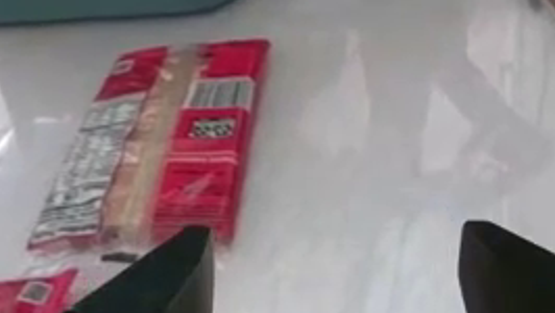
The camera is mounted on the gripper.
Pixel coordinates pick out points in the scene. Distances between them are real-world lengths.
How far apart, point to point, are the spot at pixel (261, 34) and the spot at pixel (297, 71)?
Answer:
57 millimeters
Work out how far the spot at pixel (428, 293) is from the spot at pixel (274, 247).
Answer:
71 millimeters
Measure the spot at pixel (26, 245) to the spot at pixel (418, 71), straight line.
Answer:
228 millimeters
